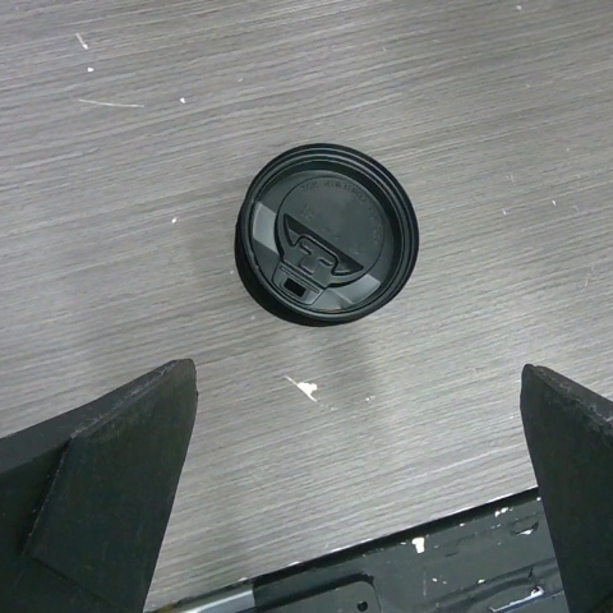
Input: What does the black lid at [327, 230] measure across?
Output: Approx. 94 mm.
